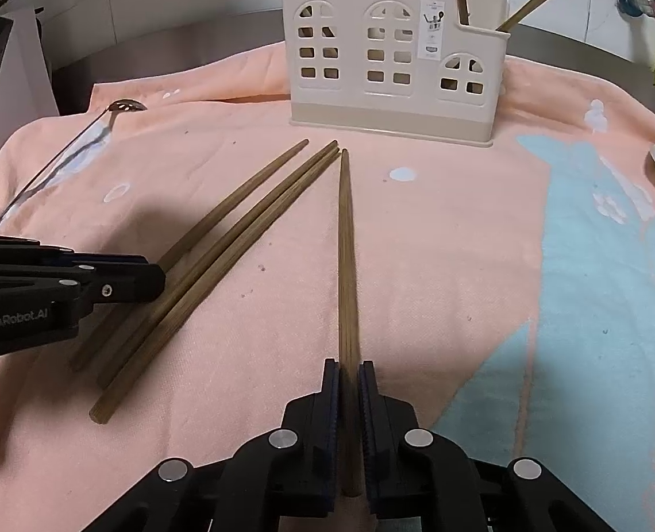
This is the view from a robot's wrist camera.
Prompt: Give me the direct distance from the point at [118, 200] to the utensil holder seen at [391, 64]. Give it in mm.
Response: 243

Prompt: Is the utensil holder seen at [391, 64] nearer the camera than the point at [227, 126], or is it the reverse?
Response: utensil holder seen at [391, 64]

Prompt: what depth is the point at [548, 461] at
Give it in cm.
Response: 9.5

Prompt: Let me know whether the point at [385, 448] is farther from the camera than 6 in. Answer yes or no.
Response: No.

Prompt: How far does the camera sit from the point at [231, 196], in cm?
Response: 22.4

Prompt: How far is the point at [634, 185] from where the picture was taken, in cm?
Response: 24.6

